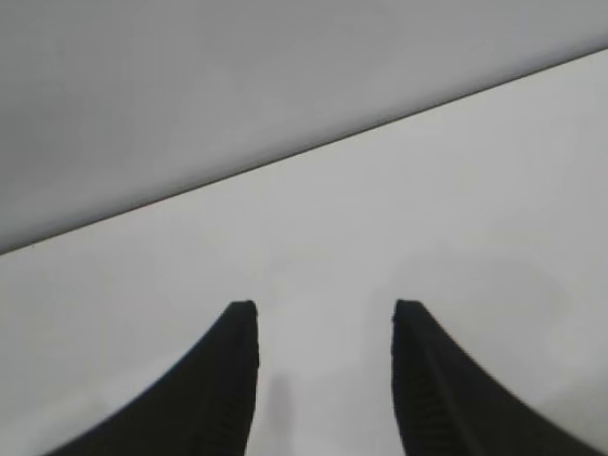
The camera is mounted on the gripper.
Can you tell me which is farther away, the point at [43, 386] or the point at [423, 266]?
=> the point at [423, 266]
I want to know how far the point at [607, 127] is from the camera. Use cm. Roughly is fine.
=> 38 centimetres
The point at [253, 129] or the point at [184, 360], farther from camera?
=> the point at [253, 129]
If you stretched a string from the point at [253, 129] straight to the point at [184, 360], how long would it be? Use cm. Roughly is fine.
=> 23 centimetres
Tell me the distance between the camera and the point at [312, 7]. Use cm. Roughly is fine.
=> 25 centimetres
